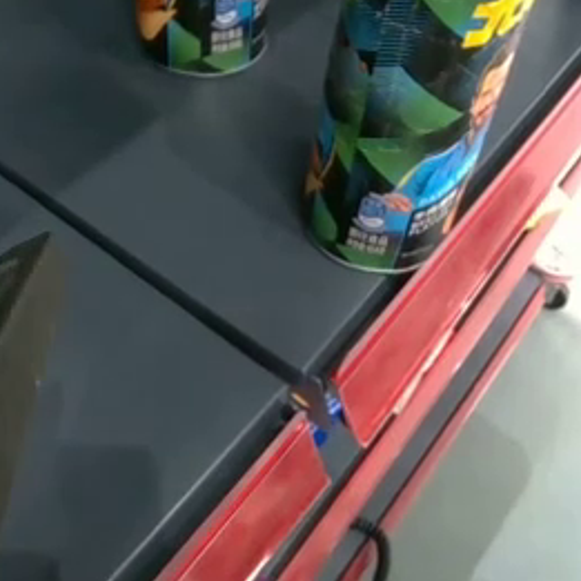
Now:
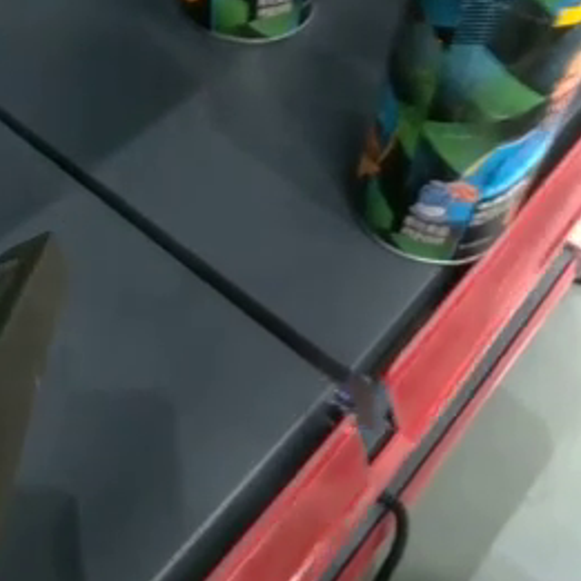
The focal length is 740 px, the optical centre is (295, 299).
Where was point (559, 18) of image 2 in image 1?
[466, 40]
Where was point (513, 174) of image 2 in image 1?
[444, 185]
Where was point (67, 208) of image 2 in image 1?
[33, 231]
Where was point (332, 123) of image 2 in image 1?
[282, 147]
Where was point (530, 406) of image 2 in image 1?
[506, 430]
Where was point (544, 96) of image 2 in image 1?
[462, 111]
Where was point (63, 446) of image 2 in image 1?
[30, 449]
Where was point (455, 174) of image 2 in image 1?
[390, 186]
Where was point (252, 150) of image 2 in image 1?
[207, 174]
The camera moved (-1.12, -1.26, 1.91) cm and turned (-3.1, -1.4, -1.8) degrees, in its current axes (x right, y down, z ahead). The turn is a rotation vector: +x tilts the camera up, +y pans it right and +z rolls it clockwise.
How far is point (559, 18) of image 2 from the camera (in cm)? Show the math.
Same point in image 1: (466, 40)
Lens distortion: small
Corrected for the turn = (466, 40) rotated by (3.1, 1.4, 1.8) degrees = (498, -2)
Parallax in x = 498 - 559 = -61 px
Pixels from centre = 498 - 295 = 203 px
Depth = (focal length * move right - pixels from centre * move ahead) / parallax = (740 * (-1.12) - 203 * 1.91) / (-61) = (-828.8 - 387.73) / (-61) = -1216.53 / (-61) = 19.9 cm
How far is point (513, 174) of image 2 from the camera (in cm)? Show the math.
Same point in image 1: (444, 185)
Lens distortion: small
Corrected for the turn = (444, 185) rotated by (3.1, 1.4, 1.8) degrees = (469, 148)
Parallax in x = 469 - 513 = -44 px
Pixels from centre = 469 - 295 = 174 px
Depth = (focal length * move right - pixels from centre * move ahead) / parallax = (740 * (-1.12) - 174 * 1.91) / (-44) = (-828.8 - 332.34) / (-44) = -1161.14 / (-44) = 26.4 cm
